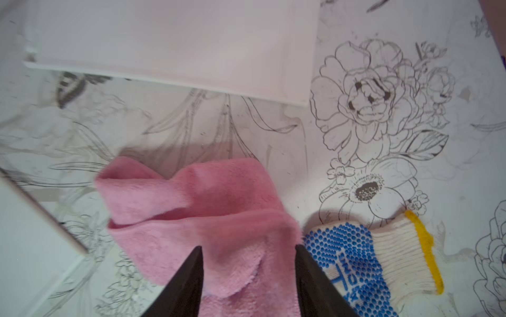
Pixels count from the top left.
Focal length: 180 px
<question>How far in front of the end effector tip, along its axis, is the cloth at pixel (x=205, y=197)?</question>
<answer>~49 mm.</answer>
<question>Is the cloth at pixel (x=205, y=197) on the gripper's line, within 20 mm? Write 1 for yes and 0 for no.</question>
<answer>0</answer>
